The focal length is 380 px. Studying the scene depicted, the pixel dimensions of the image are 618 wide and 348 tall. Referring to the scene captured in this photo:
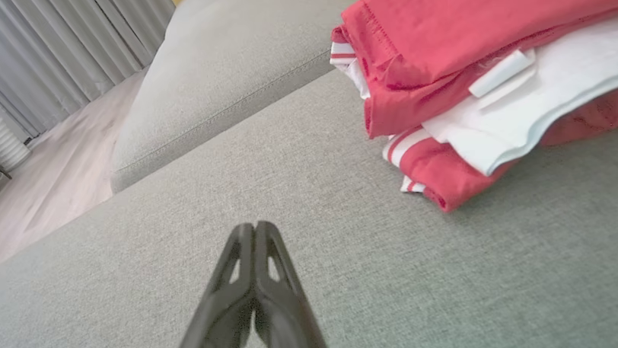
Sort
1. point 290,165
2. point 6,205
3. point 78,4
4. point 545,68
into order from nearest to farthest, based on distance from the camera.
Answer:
point 545,68 → point 290,165 → point 6,205 → point 78,4

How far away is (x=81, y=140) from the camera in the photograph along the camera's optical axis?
237.7cm

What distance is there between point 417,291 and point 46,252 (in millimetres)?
375

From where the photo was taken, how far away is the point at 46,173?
2.158m

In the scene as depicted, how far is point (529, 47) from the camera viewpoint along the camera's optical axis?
0.193 metres

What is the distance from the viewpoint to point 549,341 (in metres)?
0.131

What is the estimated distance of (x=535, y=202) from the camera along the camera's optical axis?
17.3 centimetres

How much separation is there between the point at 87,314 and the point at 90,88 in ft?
12.531

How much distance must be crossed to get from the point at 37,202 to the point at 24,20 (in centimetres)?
217.9

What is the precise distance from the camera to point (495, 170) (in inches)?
6.89

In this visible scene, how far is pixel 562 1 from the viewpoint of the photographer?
0.190m

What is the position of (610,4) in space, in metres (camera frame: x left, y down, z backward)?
(-0.131, -0.074, -0.186)

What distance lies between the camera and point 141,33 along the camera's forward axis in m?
3.298

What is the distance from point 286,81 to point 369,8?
328 millimetres

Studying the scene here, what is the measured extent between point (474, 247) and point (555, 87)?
0.073m

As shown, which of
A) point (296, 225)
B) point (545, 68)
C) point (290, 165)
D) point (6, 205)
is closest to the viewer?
point (545, 68)

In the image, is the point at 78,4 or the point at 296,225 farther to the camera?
the point at 78,4

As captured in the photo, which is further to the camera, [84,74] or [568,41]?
[84,74]

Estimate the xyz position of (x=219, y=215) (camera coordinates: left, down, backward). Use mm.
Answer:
(62, 29, -253)

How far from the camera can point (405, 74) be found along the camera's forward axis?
0.667 ft

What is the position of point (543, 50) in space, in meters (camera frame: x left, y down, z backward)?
(-0.107, -0.056, -0.192)

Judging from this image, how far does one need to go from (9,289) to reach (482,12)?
43.8cm

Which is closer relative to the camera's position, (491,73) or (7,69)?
(491,73)
